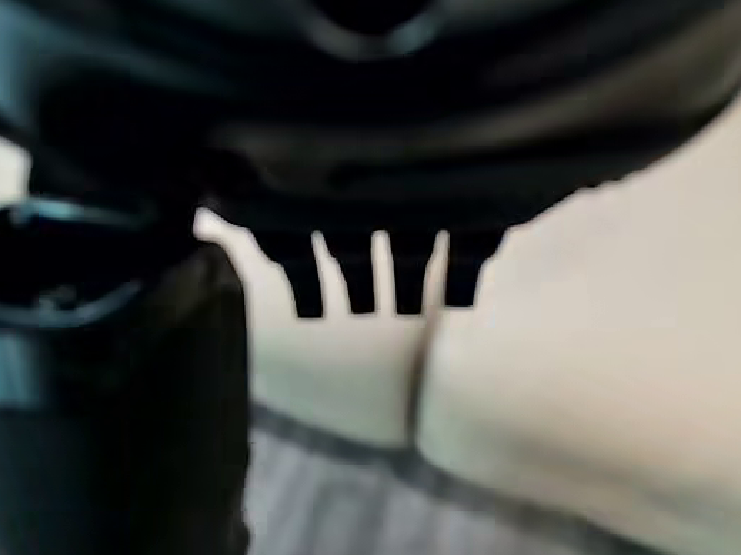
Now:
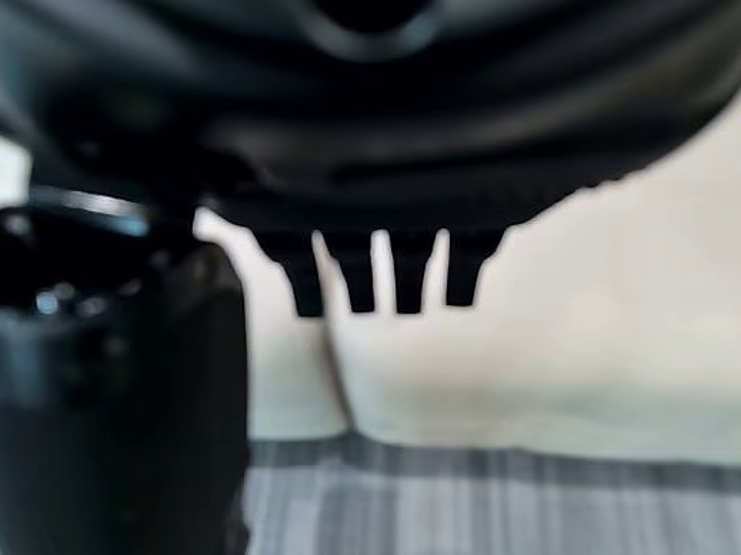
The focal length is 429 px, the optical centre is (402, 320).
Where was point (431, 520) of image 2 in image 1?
out of view
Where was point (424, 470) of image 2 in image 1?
[471, 506]
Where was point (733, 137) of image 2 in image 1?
out of view
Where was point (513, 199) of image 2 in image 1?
on the gripper
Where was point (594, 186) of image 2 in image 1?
on the gripper
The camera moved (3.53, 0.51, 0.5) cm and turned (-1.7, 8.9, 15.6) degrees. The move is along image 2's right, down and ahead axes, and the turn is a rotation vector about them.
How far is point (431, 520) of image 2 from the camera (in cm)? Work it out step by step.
Same point in image 1: out of view, so can't triangulate
Depth: about 58.4 cm
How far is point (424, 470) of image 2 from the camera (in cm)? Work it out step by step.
Same point in image 1: (471, 506)
Lens distortion: small
Without the rotation = (471, 506) rotated by (1.7, -8.9, -15.6) degrees = (448, 472)
Shift in x = 448 - 424 = 24 px
Pixels from centre = 448 - 402 = 46 px
Depth = (focal length * move right - pixels from centre * move ahead) / shift = (429 * 3.53 - 46 * 0.5) / 24 = (1514.37 - 23) / 24 = 1491.37 / 24 = 62.1 cm
